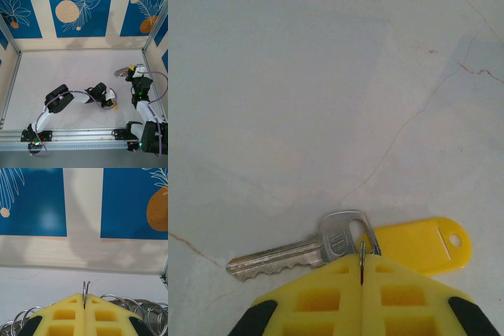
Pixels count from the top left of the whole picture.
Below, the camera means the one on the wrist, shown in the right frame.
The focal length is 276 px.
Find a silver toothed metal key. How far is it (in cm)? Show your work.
Location: (285, 257)
Edge pixels: (232, 259), (373, 229)
Size in the image = √((373 - 232)² + (259 - 229)²) = 144 px
True size ≈ 5.2 cm
Depth = focal length × true size / size in the image = 276 × 5.2 / 144 = 10.0 cm
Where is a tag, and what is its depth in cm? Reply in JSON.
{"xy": [425, 243], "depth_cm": 11.1}
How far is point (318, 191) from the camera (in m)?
0.114
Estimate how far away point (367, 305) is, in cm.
6.1
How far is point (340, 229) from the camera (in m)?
0.106
